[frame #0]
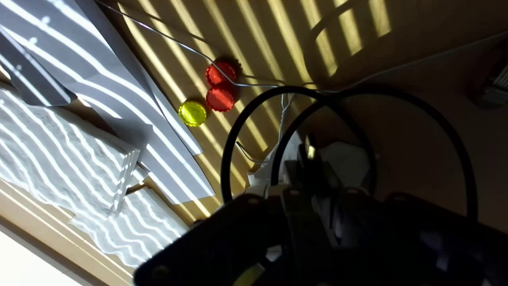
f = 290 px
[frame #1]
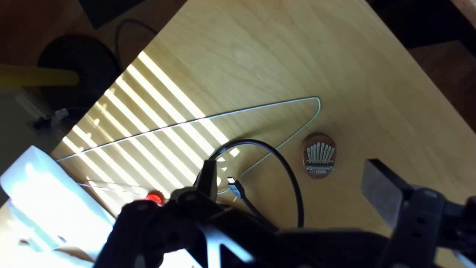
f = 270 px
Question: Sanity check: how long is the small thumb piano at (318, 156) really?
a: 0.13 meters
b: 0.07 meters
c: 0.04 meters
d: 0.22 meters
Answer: b

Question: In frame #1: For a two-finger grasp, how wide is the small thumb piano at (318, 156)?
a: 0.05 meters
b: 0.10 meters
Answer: a

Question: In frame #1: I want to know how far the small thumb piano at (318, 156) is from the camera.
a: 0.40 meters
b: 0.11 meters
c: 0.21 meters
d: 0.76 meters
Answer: a

